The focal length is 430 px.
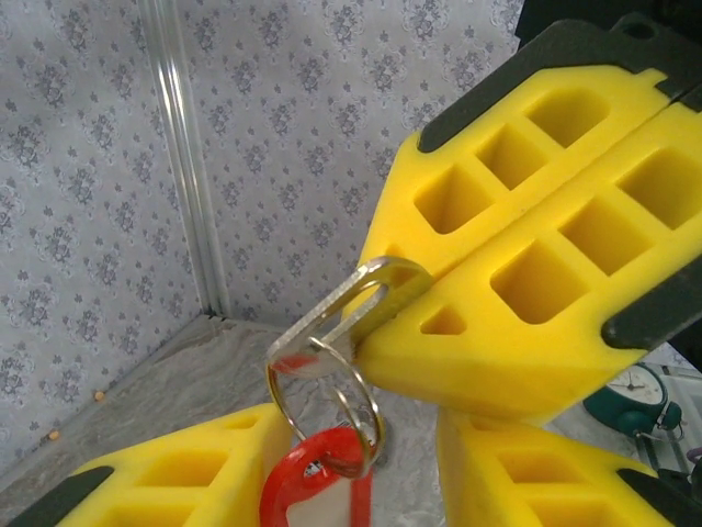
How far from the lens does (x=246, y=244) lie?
820mm

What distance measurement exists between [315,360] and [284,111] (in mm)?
684

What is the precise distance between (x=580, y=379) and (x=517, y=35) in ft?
0.30

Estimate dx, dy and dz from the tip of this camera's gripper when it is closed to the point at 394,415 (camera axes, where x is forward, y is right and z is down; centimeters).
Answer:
(48.9, 5.0, 17.0)

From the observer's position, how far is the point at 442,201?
0.08 metres

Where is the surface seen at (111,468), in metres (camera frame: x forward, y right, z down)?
(0.063, -0.036, 0.030)

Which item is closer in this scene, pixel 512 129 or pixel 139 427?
pixel 512 129

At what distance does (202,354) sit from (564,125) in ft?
2.41

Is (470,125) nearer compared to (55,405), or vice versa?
(470,125)

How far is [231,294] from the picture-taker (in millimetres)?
885

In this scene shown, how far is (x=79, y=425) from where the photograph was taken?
587mm

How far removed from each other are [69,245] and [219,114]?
0.31m

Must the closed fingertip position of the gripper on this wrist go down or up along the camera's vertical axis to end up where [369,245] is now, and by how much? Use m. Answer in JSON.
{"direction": "up", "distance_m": 0.038}

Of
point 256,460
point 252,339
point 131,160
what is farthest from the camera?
point 252,339

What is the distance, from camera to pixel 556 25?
0.08m

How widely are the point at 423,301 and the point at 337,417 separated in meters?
0.55

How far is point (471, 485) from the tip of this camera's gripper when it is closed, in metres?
0.03

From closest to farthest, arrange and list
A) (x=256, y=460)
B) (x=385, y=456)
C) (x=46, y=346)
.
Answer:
(x=256, y=460), (x=385, y=456), (x=46, y=346)

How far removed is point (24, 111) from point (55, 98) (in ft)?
0.15

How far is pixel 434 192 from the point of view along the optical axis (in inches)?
2.94

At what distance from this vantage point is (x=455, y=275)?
0.215 ft

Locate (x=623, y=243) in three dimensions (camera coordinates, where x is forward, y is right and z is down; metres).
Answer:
(0.062, 0.039, -0.003)

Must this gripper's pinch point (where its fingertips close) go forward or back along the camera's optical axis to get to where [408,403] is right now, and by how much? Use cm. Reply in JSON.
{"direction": "forward", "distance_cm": 50.7}

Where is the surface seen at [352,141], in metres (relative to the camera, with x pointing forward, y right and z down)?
(0.672, -0.006, -0.192)

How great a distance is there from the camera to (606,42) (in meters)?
0.07

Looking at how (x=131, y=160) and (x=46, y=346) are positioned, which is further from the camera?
(x=131, y=160)

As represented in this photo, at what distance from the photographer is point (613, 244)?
0.06m
